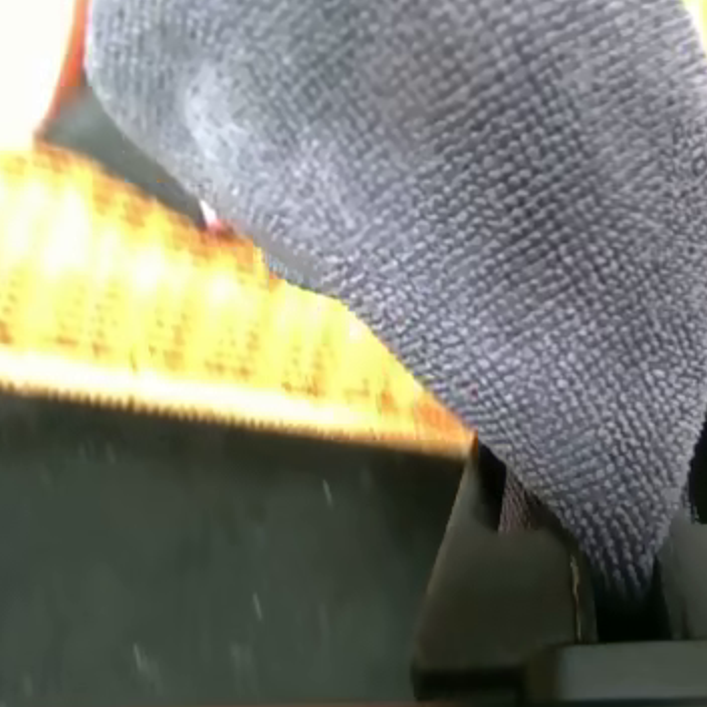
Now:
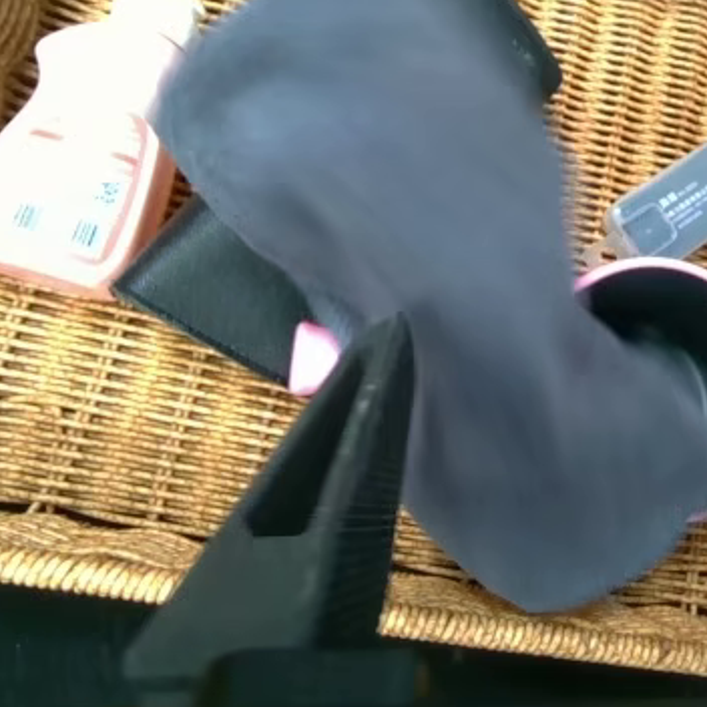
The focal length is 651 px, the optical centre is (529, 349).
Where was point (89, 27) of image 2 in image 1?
out of view
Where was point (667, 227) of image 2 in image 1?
hidden
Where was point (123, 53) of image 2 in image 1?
out of view
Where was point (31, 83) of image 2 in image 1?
out of view
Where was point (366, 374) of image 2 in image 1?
on the gripper
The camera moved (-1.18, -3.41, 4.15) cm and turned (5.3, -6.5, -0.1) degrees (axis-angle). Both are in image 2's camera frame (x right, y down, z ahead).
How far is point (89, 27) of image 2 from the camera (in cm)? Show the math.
Match in image 1: out of view, so can't triangulate
Depth ≈ 22.7 cm
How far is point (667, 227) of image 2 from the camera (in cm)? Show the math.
Match in image 1: hidden, so can't triangulate
Depth ≈ 26.6 cm
